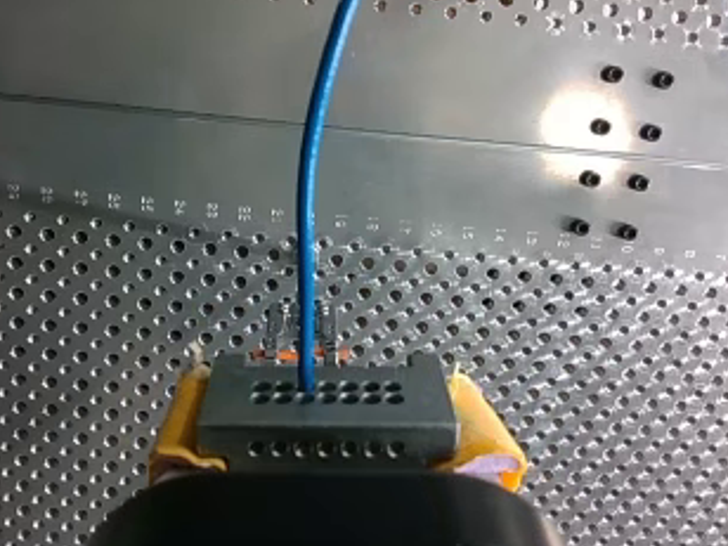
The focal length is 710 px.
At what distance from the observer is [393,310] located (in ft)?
1.511

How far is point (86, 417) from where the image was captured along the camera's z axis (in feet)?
1.527

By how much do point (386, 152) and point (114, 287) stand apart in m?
0.190

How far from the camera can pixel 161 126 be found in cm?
41.8

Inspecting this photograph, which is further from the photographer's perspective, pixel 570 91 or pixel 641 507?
pixel 641 507

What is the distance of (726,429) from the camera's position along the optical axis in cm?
50.1

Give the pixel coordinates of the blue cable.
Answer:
[310,228]

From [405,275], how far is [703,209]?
0.186 meters

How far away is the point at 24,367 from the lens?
452 millimetres

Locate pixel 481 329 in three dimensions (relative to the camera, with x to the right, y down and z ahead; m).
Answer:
(0.077, 0.037, 0.473)

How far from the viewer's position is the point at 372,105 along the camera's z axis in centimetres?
42.4

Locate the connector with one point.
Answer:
(327, 424)

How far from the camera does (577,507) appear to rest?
51.1cm

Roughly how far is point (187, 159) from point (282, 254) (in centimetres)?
8.1

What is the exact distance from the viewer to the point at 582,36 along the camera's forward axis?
42.2cm

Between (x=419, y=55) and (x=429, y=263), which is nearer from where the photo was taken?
(x=419, y=55)

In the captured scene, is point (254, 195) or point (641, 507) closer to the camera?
point (254, 195)

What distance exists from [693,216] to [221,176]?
0.292 meters

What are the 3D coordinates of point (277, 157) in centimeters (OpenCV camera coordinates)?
(-5.2, -7.0, 42.8)
